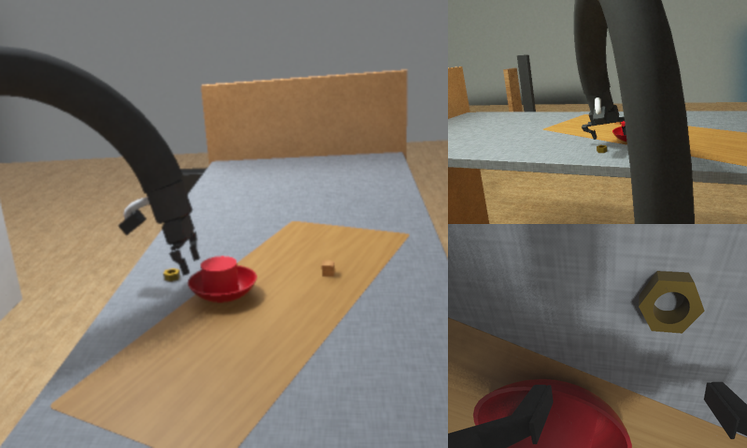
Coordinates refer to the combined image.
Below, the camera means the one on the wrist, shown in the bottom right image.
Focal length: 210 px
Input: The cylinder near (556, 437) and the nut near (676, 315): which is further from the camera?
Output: cylinder
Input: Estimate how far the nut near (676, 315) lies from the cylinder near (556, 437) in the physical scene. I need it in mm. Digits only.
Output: 95
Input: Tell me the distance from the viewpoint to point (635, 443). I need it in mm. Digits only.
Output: 183
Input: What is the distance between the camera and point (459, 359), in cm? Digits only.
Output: 15.9
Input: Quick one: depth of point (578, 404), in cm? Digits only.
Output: 14.1
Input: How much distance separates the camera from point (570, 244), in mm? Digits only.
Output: 97
